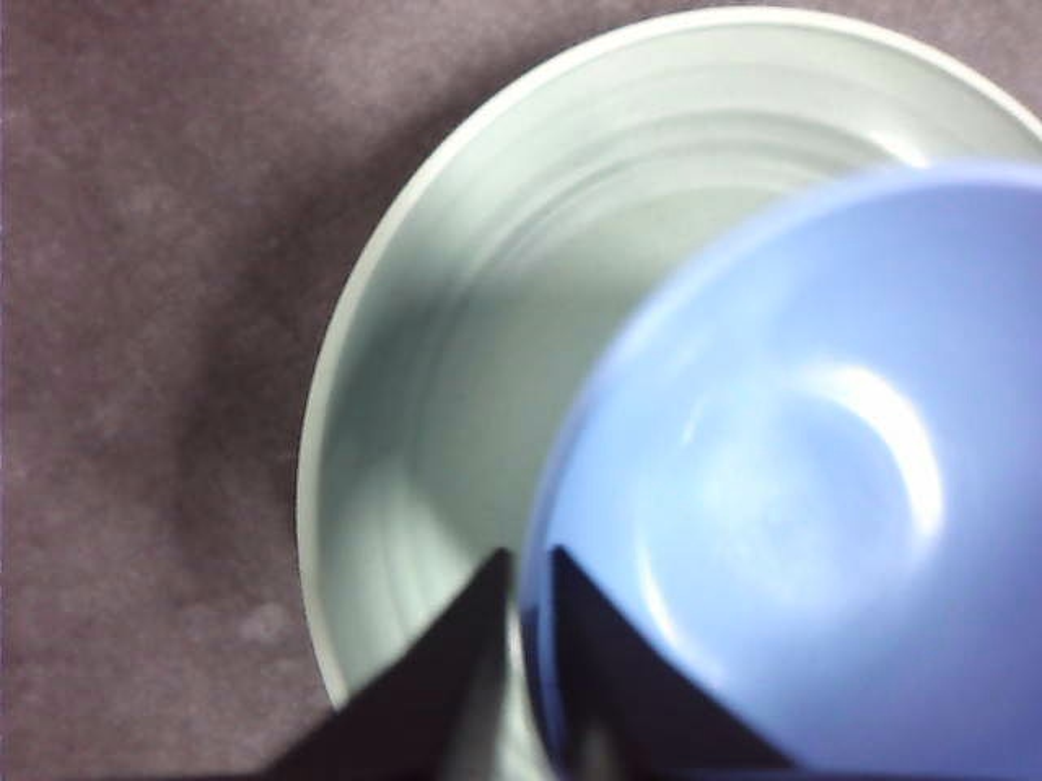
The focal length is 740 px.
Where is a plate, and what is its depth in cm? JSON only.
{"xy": [505, 267], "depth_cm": 15.9}
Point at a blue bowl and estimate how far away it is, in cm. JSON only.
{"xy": [793, 479], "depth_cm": 16.3}
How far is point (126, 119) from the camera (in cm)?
15.2
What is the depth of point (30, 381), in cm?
14.7
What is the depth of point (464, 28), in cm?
16.7
